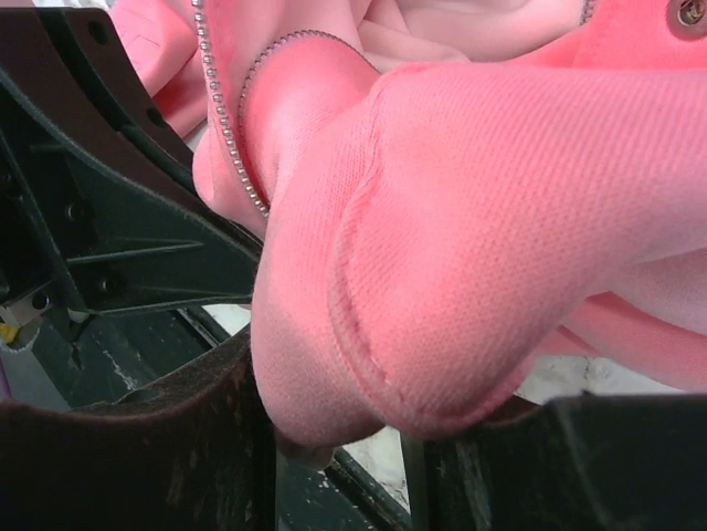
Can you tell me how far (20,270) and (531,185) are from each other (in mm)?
170

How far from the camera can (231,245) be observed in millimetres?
149

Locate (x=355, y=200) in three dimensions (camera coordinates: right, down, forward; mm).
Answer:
(0, -11, 70)

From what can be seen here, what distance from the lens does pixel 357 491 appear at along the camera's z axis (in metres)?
0.237

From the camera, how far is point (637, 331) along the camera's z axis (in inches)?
5.89

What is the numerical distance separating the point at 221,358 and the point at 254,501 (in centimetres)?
3.3

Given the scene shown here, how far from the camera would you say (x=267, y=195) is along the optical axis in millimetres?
113

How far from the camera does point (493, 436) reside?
4.2cm

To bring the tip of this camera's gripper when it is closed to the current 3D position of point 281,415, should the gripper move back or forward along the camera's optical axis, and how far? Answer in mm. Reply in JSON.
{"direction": "back", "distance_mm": 68}

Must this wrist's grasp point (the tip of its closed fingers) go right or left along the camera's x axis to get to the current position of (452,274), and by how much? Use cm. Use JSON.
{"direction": "right", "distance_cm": 1.9}

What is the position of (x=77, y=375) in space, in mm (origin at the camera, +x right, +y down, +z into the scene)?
(-221, 85, 339)

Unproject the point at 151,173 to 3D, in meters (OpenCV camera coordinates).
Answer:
(-0.069, -0.032, 0.144)

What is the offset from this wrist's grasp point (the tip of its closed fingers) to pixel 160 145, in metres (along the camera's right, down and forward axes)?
(-0.064, -0.063, 0.004)

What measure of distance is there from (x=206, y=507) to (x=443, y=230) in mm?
57

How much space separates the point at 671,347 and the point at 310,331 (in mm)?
137

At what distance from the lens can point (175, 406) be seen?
0.237 feet

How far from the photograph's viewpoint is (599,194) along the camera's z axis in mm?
57

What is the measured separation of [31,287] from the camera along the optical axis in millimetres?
151

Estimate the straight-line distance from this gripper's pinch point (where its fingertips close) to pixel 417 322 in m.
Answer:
0.091

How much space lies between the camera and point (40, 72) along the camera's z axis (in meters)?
0.128

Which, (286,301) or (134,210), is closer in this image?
(286,301)

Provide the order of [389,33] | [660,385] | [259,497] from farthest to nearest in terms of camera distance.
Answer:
[389,33] > [660,385] > [259,497]

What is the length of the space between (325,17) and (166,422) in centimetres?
11.0

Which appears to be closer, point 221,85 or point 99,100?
point 221,85

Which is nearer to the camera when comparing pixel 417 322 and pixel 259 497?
pixel 417 322

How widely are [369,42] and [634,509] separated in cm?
22.0

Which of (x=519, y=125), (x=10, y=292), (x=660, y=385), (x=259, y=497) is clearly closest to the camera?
(x=519, y=125)
